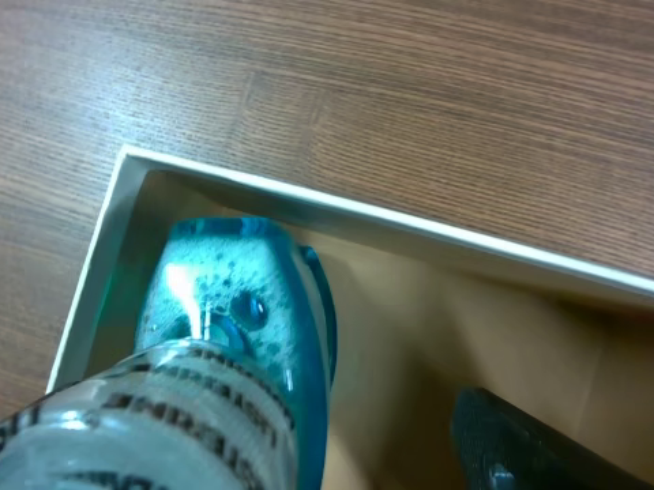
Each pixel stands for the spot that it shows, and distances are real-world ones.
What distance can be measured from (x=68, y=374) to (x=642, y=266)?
23.0 cm

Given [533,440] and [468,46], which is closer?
[533,440]

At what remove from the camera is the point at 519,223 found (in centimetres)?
21.1

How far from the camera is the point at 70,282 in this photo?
215 millimetres

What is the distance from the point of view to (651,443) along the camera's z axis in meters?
0.165

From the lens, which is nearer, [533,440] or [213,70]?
[533,440]

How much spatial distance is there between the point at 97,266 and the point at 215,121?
12.4cm

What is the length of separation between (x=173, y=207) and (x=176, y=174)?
1.5 centimetres

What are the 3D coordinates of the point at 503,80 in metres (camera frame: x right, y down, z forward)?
(0.082, -0.077, 0.215)

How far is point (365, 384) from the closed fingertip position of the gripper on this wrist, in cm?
12.0

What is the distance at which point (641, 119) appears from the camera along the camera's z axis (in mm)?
212

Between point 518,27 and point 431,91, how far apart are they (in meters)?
0.050

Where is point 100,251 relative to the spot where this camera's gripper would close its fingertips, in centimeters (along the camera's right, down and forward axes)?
(-5.2, -3.3, 2.0)

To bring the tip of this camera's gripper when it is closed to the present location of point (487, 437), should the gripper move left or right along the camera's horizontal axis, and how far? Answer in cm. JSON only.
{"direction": "right", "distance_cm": 4.0}

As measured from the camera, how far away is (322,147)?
0.216 metres

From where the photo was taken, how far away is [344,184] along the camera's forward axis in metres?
0.214

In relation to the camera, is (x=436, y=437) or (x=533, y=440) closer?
(x=533, y=440)

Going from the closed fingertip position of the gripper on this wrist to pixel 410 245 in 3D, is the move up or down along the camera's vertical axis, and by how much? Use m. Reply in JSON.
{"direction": "up", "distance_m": 0.034}

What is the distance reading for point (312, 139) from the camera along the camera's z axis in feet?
0.709

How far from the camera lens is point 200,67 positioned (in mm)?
220

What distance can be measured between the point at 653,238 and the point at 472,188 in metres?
0.080

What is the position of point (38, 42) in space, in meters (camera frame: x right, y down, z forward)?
(-0.157, -0.111, 0.224)

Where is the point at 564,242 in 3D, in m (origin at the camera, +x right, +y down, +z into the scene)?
(0.106, -0.001, 0.210)

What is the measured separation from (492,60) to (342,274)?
0.123m

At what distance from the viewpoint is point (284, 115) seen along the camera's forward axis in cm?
21.7
